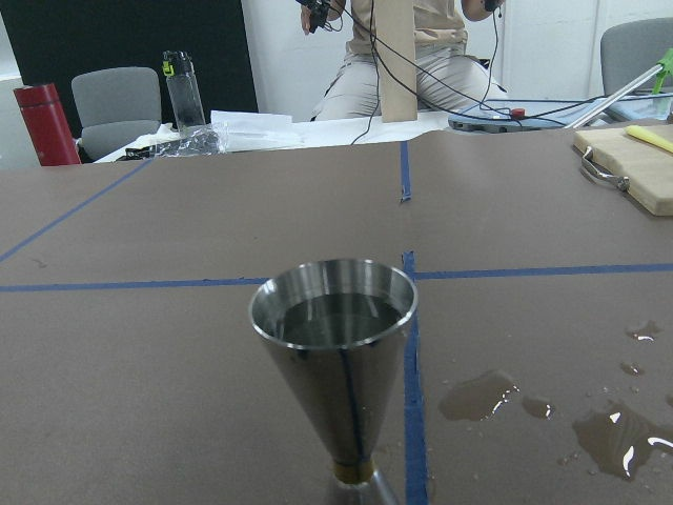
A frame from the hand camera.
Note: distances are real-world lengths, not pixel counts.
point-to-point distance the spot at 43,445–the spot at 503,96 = 1.456m.
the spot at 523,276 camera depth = 0.359m.
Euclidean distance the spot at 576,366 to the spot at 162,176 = 0.594m.
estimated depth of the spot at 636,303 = 0.316m.
